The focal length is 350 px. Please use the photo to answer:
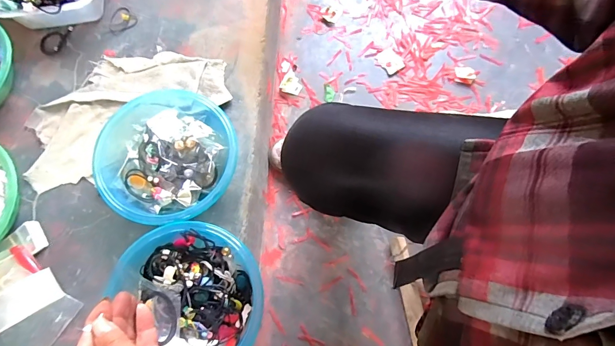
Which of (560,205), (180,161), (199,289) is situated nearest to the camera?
(560,205)

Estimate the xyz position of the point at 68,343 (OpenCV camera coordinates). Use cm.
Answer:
(-37.2, 26.4, 54.8)

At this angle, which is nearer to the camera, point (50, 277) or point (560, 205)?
point (560, 205)

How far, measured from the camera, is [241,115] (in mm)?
676

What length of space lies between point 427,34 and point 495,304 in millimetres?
889

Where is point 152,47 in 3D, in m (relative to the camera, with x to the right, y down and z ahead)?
(-0.318, -0.258, 0.724)

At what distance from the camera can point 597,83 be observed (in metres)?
0.20

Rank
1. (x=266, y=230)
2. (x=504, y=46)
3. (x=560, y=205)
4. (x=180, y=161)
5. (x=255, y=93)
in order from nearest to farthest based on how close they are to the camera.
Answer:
(x=560, y=205) → (x=180, y=161) → (x=255, y=93) → (x=266, y=230) → (x=504, y=46)

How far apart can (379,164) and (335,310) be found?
1.587 feet

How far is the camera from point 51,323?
55.2 cm

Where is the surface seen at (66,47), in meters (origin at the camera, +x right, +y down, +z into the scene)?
(-0.490, -0.257, 0.720)

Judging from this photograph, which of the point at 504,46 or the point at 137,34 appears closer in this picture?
the point at 137,34

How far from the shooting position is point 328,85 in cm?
89.7

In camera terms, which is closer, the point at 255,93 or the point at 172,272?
the point at 172,272

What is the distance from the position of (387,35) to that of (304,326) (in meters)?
0.75

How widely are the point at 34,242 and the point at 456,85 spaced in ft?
3.12

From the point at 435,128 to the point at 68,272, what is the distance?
1.967 feet

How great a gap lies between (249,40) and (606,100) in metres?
0.64

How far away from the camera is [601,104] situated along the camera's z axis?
19.3 cm

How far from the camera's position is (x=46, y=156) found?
639mm

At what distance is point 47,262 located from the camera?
0.58 metres

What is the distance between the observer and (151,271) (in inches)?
21.55

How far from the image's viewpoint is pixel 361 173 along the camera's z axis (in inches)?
14.55
